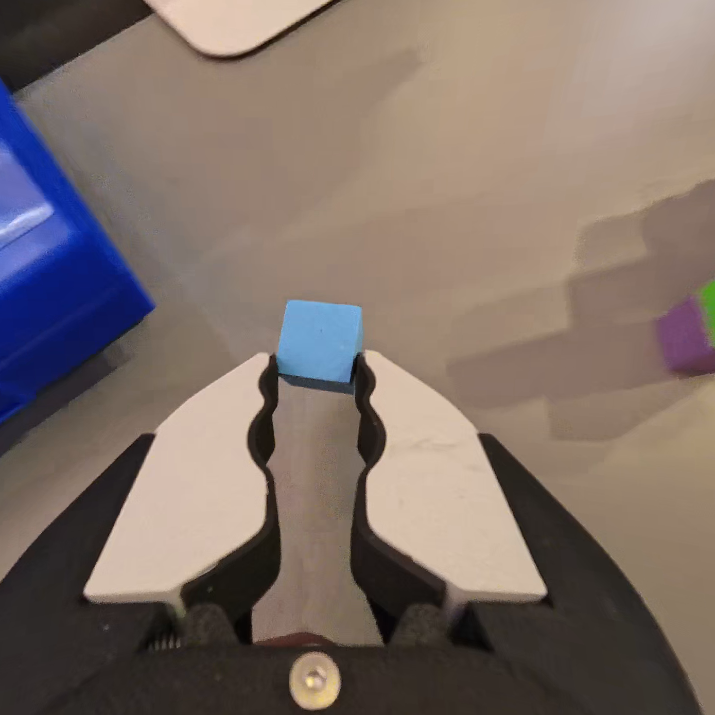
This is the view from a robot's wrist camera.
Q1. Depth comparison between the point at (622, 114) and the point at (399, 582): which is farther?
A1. point at (622, 114)

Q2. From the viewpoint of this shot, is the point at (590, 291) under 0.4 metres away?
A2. yes

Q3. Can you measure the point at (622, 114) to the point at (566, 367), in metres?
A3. 0.154

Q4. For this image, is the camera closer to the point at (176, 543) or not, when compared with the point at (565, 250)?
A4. yes

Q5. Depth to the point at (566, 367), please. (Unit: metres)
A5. 0.199

